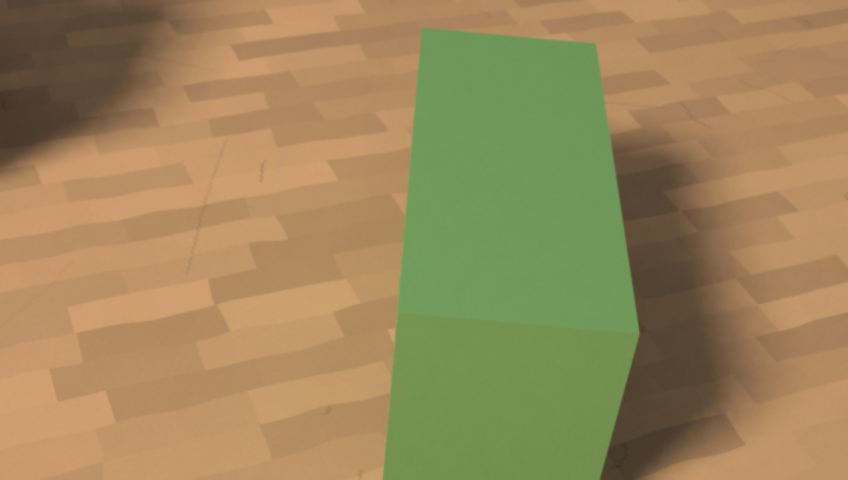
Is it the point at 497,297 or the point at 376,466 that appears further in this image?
the point at 376,466

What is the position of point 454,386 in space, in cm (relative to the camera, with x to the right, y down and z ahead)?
(0.6, 2.7, 21.3)

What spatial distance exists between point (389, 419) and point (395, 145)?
130 millimetres

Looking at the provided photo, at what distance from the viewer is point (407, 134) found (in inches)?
13.37

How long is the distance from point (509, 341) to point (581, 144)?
0.059 m

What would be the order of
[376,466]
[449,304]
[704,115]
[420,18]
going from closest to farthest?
1. [449,304]
2. [376,466]
3. [704,115]
4. [420,18]

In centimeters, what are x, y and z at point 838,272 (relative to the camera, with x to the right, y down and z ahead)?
(10.9, 0.9, 30.6)

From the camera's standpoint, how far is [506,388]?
213mm

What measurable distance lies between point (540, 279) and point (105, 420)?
0.100 meters

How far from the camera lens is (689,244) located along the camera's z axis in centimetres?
31.0

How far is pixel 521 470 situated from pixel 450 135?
71 millimetres

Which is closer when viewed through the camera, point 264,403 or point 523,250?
point 523,250

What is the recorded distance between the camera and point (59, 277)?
0.281 meters

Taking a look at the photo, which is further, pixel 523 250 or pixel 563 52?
pixel 563 52

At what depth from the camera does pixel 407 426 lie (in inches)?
8.69

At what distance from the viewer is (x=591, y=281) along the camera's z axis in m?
0.213

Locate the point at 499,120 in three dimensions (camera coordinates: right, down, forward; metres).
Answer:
(0.016, -0.026, 0.252)

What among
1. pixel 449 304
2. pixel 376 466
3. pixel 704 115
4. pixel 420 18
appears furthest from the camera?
pixel 420 18

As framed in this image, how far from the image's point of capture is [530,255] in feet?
0.713

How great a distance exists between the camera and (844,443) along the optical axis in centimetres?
26.0

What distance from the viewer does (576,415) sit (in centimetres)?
21.7

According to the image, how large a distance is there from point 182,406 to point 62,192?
0.084 metres

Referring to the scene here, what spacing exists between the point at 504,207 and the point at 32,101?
0.172 meters
